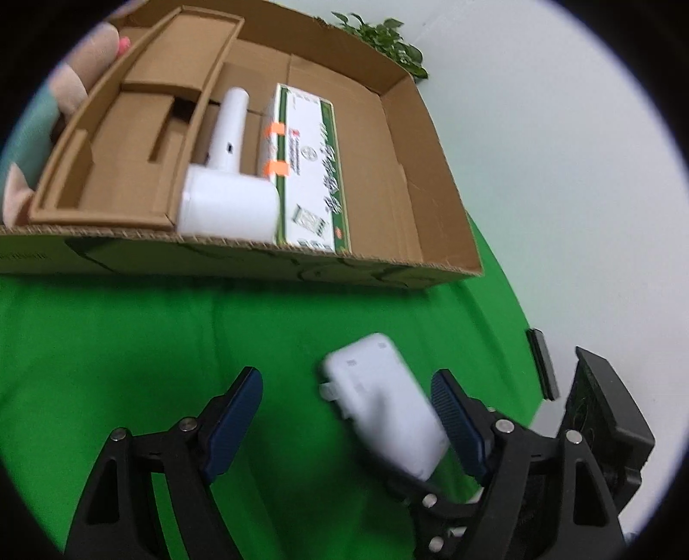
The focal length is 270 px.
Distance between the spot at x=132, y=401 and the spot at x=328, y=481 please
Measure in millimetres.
119 millimetres
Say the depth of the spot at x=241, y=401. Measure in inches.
3.4 inches
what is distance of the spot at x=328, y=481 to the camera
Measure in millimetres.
131 millimetres
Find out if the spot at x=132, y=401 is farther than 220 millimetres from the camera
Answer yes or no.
No
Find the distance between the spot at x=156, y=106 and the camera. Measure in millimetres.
114 millimetres
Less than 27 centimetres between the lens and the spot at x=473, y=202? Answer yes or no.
No
